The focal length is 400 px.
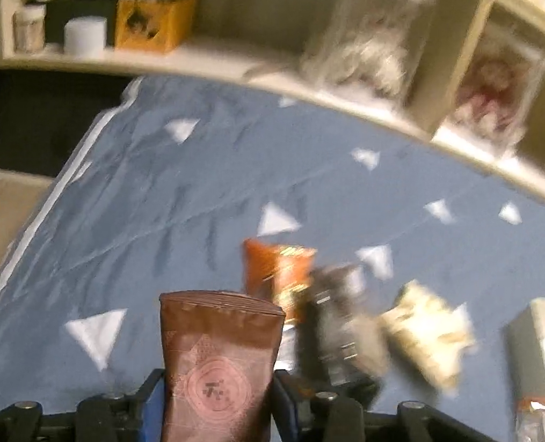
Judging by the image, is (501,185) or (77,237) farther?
(501,185)

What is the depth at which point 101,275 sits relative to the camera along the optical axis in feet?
0.876

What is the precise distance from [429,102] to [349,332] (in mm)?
475

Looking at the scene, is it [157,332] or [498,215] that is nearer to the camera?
[157,332]

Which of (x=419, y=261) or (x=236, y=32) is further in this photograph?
(x=236, y=32)

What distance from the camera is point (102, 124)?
1.349ft

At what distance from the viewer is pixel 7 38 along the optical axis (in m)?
0.510

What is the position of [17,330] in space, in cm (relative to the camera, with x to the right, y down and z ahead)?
(-16.8, 6.8, 21.8)

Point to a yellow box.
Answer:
[154, 21]

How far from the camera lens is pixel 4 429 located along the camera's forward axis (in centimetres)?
6.7

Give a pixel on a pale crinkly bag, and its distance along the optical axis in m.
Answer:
[428, 334], 0.296 m

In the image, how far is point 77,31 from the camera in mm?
524

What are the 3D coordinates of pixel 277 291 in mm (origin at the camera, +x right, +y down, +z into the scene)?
(4, 48, 275)

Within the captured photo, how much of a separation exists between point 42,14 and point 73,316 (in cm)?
56.2

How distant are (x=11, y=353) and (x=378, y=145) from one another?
1.562 ft

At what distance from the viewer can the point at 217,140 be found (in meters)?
0.425

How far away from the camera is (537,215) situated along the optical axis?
551 millimetres

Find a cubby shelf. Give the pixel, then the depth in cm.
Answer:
(168, 56), 59.9 cm

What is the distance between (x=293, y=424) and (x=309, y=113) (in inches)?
18.61

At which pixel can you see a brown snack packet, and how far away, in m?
[219, 377], 0.126 m

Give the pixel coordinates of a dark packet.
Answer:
[340,329]

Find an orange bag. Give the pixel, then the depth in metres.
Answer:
[278, 270], 0.286 metres

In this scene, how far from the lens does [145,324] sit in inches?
9.78
